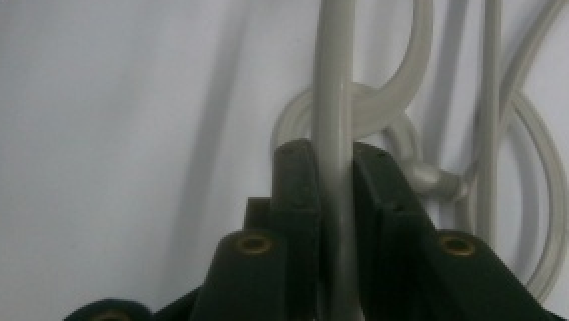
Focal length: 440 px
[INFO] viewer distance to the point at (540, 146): 21.3 centimetres
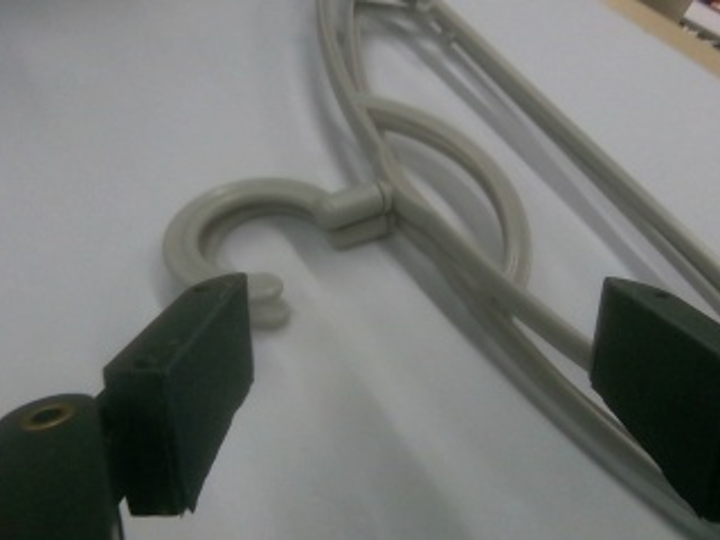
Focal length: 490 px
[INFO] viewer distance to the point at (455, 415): 16.3 centimetres
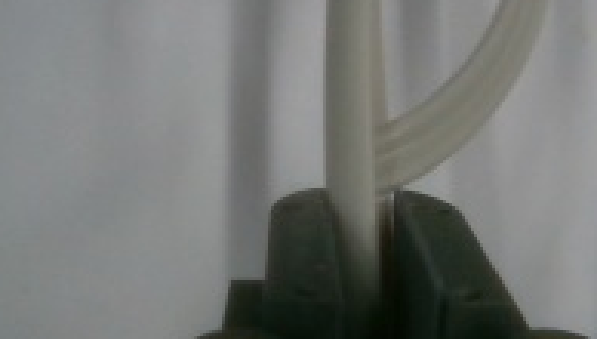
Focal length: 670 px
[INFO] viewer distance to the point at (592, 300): 15.8 centimetres
